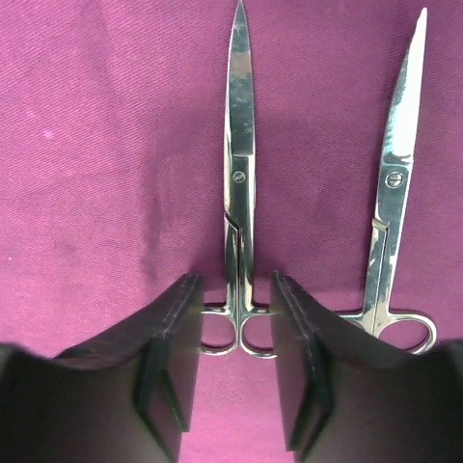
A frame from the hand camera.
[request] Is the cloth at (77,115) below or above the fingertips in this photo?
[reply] Above.
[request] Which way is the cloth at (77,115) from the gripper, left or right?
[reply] Left.
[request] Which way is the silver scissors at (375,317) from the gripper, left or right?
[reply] Right.
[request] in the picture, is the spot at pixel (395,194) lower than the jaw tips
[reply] No.
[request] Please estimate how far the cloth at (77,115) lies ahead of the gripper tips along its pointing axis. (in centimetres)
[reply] Approx. 2.1 cm.
